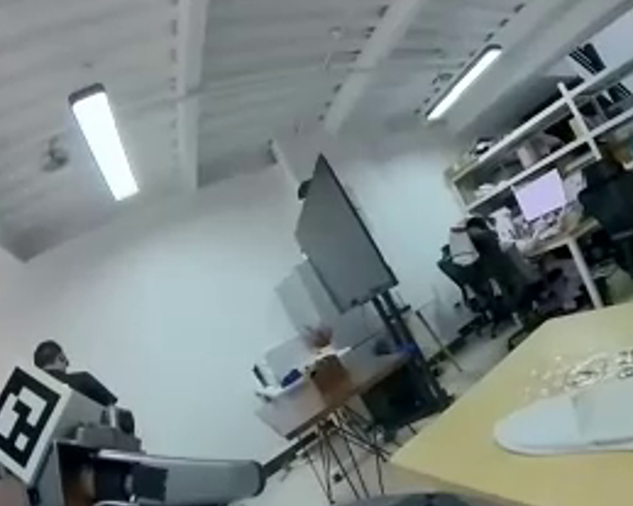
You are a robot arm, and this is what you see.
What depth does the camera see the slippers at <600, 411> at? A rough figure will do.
about 0.3 m
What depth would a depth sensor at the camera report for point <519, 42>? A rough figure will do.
about 3.5 m
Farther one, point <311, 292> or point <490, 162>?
point <490, 162>
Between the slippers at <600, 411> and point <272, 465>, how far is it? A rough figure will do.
about 3.2 m
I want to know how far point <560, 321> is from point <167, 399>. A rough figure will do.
about 3.1 m
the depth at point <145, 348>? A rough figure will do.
about 3.1 m
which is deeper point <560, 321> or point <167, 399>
point <167, 399>
